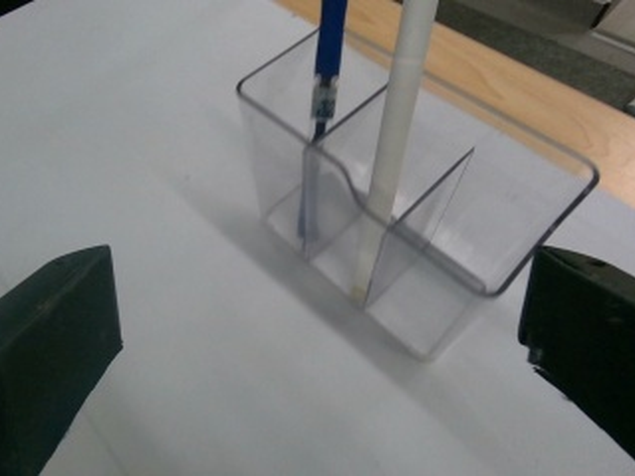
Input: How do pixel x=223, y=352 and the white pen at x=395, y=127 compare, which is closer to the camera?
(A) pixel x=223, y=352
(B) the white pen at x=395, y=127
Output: B
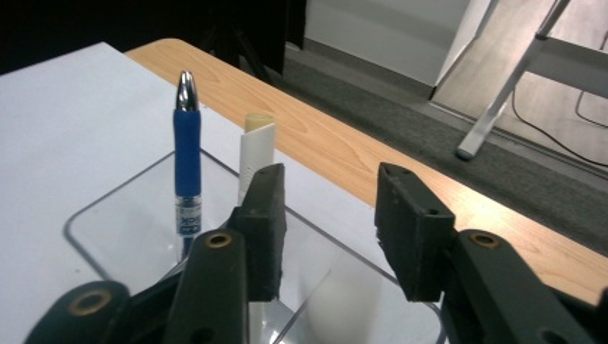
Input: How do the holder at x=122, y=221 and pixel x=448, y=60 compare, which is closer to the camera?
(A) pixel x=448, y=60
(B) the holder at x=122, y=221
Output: B
